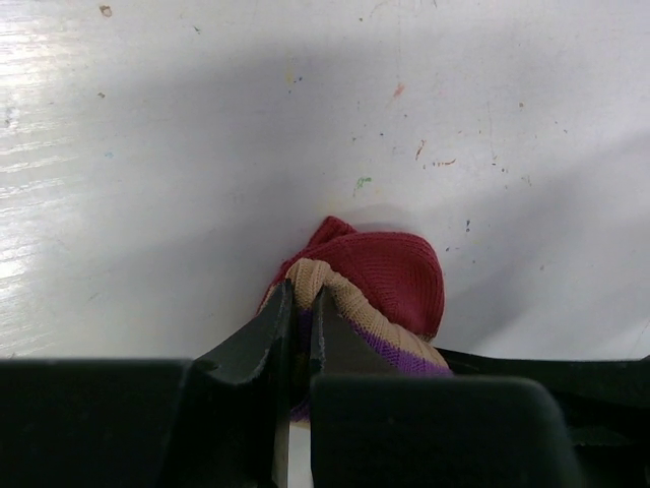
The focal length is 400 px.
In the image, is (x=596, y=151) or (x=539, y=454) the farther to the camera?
(x=596, y=151)

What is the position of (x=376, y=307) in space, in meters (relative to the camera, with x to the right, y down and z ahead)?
(0.021, 0.025, 0.162)

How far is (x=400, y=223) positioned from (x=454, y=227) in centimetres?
3.4

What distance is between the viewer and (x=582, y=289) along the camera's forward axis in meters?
0.270

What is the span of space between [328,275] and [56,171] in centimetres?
9.4

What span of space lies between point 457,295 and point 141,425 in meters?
0.204

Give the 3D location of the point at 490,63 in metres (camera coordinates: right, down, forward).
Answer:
(0.074, -0.081, 0.175)

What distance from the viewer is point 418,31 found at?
0.510 ft

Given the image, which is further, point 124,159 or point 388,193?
point 388,193

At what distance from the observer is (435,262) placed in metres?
0.170

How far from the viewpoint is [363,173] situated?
0.542ft

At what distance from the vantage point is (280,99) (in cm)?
14.1

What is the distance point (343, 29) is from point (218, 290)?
10.7 centimetres

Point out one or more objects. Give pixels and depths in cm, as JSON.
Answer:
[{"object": "desk", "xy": [203, 123], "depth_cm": 13.2}]

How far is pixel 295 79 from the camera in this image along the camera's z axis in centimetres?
14.1

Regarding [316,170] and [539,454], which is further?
[316,170]

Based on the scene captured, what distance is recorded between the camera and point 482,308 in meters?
0.228

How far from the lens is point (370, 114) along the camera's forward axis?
0.158 m
